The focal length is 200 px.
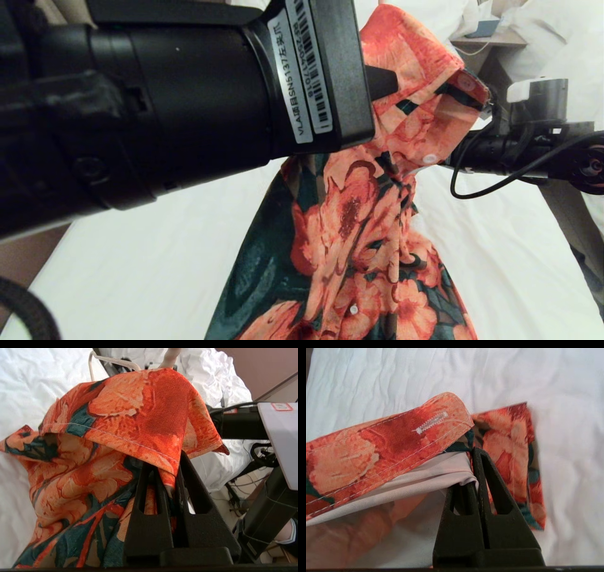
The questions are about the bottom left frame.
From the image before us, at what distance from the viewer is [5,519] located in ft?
1.205

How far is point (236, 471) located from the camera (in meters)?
1.143

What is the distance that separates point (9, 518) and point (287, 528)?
1.399m

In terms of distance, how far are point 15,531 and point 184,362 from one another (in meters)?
1.130

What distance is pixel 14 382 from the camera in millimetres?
503

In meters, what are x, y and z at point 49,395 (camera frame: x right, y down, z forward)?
(-0.274, -0.178, 0.550)

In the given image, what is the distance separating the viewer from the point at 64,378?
0.637 metres

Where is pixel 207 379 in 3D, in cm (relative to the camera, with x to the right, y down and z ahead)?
(32.7, -45.4, 113.9)

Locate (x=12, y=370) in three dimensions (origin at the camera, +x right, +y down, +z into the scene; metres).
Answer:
(-0.352, -0.229, 0.512)

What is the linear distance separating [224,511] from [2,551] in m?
1.664

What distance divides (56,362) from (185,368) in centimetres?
72.9

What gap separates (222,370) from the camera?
4.566ft

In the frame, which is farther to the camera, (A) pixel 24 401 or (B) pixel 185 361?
(B) pixel 185 361

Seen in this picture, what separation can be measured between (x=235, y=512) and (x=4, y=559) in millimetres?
1786

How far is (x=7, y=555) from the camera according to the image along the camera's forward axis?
13.75 inches

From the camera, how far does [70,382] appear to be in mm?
644

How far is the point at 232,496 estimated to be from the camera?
182.9 centimetres

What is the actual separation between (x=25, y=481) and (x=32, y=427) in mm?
138

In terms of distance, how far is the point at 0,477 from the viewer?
39.2 centimetres
